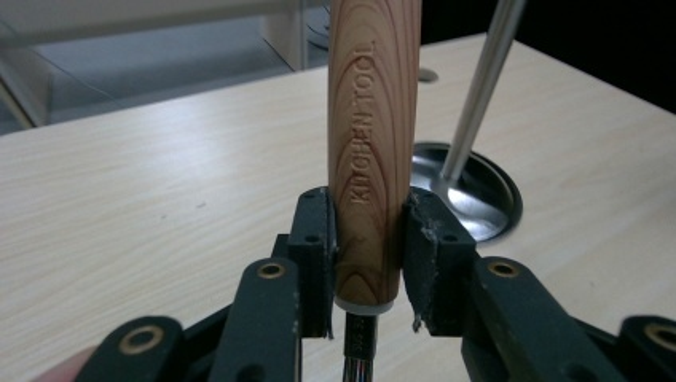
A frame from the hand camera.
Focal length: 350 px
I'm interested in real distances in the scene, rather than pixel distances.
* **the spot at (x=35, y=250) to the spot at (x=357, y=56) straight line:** 32 cm
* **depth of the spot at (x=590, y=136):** 45 cm
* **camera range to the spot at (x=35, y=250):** 28 cm
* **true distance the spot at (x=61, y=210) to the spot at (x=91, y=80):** 184 cm
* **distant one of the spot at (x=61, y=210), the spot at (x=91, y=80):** the spot at (x=91, y=80)
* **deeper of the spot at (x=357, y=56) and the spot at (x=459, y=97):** the spot at (x=459, y=97)
